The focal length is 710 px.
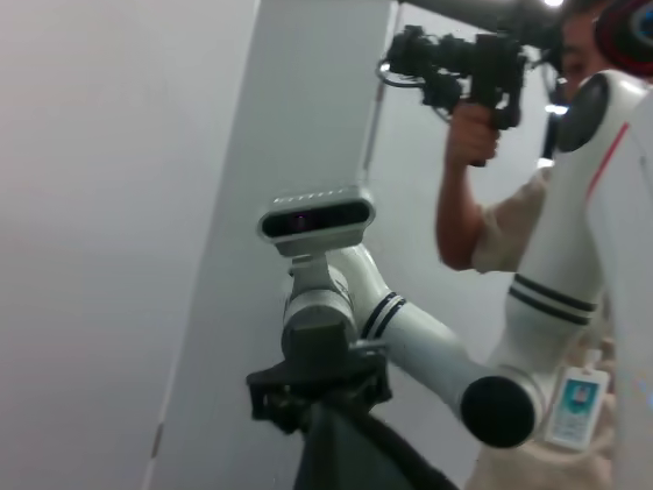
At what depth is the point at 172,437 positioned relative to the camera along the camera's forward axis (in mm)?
1418

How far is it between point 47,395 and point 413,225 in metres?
0.796

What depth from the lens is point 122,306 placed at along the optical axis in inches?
34.09

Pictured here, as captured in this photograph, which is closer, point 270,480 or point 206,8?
point 206,8

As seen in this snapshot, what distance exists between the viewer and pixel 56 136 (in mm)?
839

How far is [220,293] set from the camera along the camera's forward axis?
4.658 ft

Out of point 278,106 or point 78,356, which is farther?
point 278,106

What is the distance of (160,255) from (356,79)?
698 mm

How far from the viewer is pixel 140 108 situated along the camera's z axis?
86.9 centimetres

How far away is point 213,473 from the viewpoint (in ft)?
4.666

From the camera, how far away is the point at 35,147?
83.2cm

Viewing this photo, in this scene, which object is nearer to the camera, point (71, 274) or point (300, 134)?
point (71, 274)

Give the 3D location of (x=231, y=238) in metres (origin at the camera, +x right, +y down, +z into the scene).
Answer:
(-0.193, -0.014, 1.424)

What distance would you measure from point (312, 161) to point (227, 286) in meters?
0.305

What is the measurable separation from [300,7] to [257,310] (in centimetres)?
62.9

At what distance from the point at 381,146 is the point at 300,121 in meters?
0.170

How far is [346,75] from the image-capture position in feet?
4.686

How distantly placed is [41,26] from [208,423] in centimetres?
86.2

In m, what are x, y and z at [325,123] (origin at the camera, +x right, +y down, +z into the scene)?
(-0.002, -0.244, 1.424)

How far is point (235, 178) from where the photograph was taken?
1436mm

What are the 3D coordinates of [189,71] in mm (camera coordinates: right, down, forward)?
(-172, -218, 885)
